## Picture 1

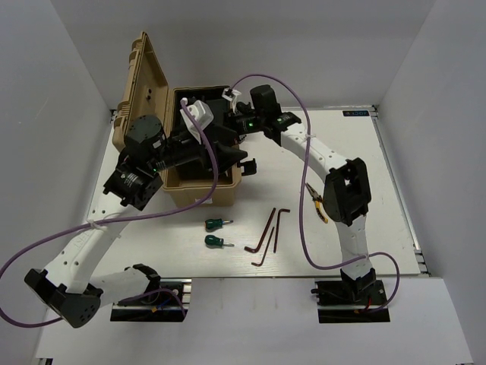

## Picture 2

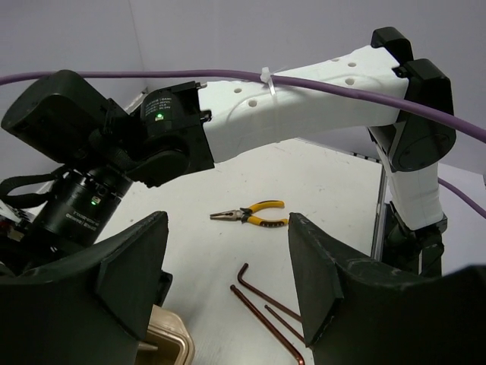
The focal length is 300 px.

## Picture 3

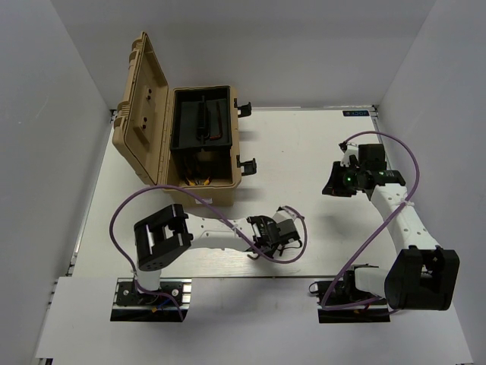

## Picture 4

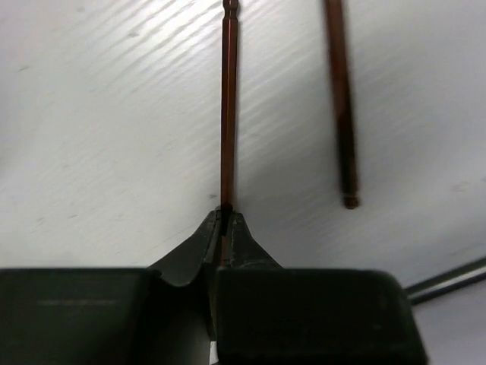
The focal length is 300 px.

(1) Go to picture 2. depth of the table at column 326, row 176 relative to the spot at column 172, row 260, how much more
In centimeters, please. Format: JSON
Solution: {"estimate_cm": 15.2}
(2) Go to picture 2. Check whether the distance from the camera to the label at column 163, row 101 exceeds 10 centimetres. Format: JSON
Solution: {"estimate": true}
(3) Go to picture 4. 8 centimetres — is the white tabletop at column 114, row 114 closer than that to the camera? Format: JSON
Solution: {"estimate": false}
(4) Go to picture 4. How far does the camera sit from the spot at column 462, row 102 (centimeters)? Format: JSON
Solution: {"estimate_cm": 12.0}
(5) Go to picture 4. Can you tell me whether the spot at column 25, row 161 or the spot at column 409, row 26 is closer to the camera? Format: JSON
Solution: {"estimate": "spot at column 409, row 26"}
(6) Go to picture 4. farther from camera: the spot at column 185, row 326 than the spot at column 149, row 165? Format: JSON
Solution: {"estimate": false}
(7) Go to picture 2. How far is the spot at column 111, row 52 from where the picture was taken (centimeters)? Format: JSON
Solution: {"estimate_cm": 76.5}
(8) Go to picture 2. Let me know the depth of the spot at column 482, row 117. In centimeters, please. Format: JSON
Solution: {"estimate_cm": 64.9}
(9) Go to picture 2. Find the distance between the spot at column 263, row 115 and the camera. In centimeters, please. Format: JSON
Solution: {"estimate_cm": 25.9}
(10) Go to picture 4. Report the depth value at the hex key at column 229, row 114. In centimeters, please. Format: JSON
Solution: {"estimate_cm": 12.9}
